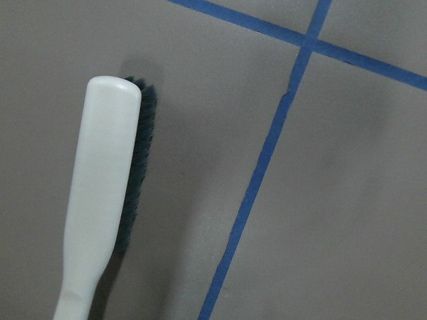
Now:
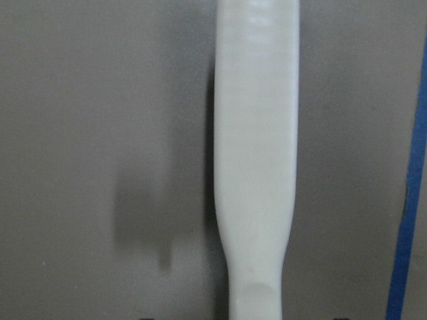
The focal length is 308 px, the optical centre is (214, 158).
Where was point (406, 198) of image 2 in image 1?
[227, 248]
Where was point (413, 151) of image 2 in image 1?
[238, 217]
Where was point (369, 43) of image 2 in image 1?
[222, 132]
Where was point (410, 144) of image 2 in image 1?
[238, 211]
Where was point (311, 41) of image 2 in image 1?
[180, 122]
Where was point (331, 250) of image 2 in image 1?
[167, 271]
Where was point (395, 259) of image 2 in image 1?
[210, 286]
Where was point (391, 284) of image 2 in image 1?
[204, 302]
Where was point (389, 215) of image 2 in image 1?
[212, 257]
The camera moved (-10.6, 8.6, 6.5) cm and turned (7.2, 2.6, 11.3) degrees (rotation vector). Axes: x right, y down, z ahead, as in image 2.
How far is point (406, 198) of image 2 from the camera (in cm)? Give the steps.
In image 1: (227, 248)
Lens distortion: small
Corrected for the turn = (227, 248) rotated by (-7.2, -2.6, -11.3) degrees = (235, 288)
Disparity in x = 235 - 406 = -171 px
Pixels from centre = 235 - 214 = 21 px
Depth = (focal length × move right - pixels from centre × move ahead) / disparity = (308 × (-10.6) - 21 × 6.5) / (-171) = (-3264.8 - 136.5) / (-171) = -3401.3 / (-171) = 19.9 cm
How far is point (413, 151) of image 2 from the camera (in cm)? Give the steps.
In image 1: (238, 217)
Lens distortion: small
Corrected for the turn = (238, 217) rotated by (-7.2, -2.6, -11.3) degrees = (240, 253)
Disparity in x = 240 - 413 = -173 px
Pixels from centre = 240 - 214 = 26 px
Depth = (focal length × move right - pixels from centre × move ahead) / disparity = (308 × (-10.6) - 26 × 6.5) / (-173) = (-3264.8 - 169) / (-173) = -3433.8 / (-173) = 19.8 cm
